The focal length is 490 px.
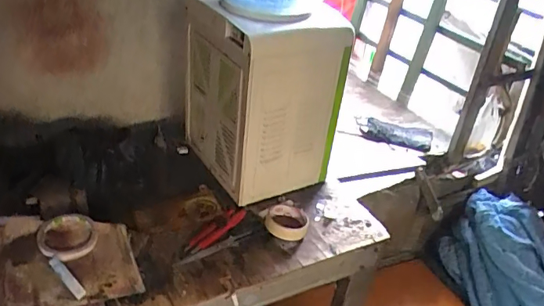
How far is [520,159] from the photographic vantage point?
6.726 feet

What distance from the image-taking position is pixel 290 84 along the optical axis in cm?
75.5

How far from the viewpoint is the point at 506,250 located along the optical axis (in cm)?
177.7

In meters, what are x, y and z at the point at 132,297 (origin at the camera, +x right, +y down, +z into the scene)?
(-0.211, 0.220, 0.736)

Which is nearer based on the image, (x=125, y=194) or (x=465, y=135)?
(x=125, y=194)

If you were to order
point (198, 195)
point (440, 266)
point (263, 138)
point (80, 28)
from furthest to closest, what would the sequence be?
1. point (440, 266)
2. point (80, 28)
3. point (198, 195)
4. point (263, 138)

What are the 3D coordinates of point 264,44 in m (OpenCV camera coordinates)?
(-0.011, -0.155, 0.690)

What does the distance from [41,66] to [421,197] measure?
1.248 meters

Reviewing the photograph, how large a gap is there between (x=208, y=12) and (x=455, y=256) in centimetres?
144.4

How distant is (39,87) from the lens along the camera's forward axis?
1175 mm

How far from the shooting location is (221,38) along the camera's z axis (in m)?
0.822

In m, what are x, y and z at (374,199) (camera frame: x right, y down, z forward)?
(0.359, 0.162, 1.697)

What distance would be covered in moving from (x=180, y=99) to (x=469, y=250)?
1.309m

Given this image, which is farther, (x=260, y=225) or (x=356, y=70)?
(x=356, y=70)

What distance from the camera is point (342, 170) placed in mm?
1623

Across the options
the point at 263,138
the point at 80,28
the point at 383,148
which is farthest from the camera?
the point at 383,148

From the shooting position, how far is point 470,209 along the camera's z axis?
180.7 centimetres

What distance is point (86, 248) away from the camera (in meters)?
0.737

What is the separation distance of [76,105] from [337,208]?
683mm

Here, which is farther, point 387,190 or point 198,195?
point 387,190

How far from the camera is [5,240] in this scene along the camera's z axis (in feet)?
2.471

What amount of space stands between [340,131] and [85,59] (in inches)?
32.78

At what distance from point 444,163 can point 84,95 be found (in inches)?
49.76
